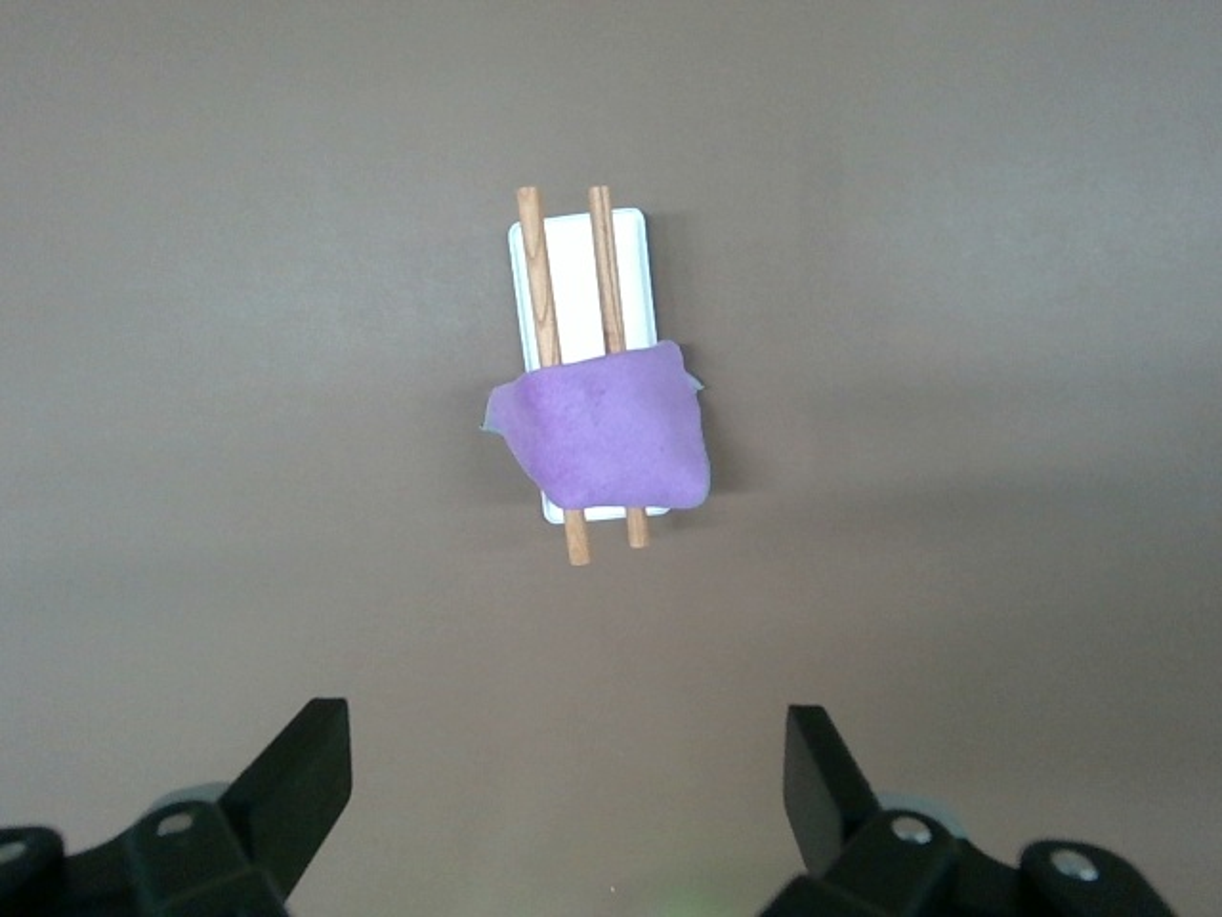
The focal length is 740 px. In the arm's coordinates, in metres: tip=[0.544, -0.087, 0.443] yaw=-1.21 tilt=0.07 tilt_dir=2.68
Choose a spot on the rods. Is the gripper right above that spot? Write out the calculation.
Rods: pixel (539, 279)
Spot straight below the gripper: (627, 494)
Gap right in the image ~ -0.051 m
Gap up in the image ~ 0.136 m
Image right, in the arm's axes = (cos(yaw), sin(yaw)) = (cos(-1.21), sin(-1.21)) = (0.353, -0.936)
Image up, in the arm's axes = (-sin(yaw), cos(yaw)) = (0.936, 0.353)
Move = gap right * image right + gap up * image up = -0.051 * (0.353, -0.936) + 0.136 * (0.936, 0.353) = (0.109, 0.096) m
New position = tip + move = (0.544, -0.087) + (0.109, 0.096) = (0.653, 0.009) m
Distance to move = sqrt(0.109**2 + 0.096**2) = 0.145 m
Lined up (within 0.02 m)? 0.145 >= 0.02, so no
